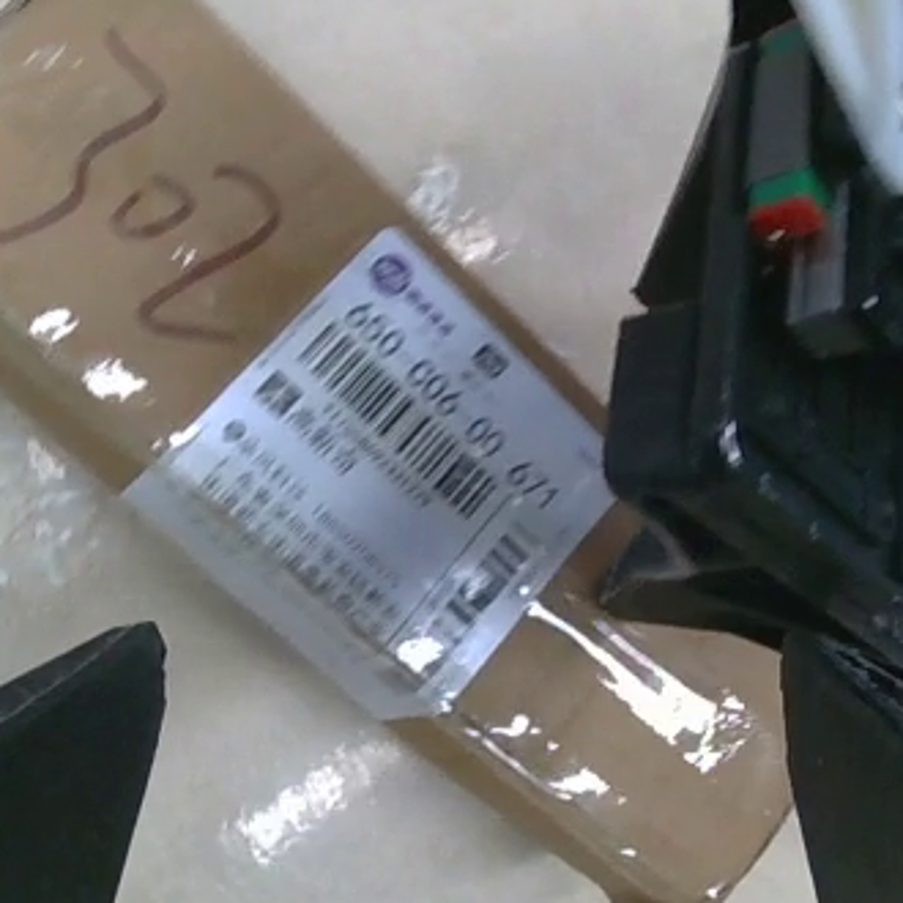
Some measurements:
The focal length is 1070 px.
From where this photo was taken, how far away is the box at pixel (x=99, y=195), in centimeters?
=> 19.6
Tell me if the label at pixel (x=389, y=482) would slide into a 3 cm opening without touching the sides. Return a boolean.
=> false
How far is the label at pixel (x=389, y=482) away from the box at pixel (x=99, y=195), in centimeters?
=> 7.6
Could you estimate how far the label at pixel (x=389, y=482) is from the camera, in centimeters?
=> 21.5
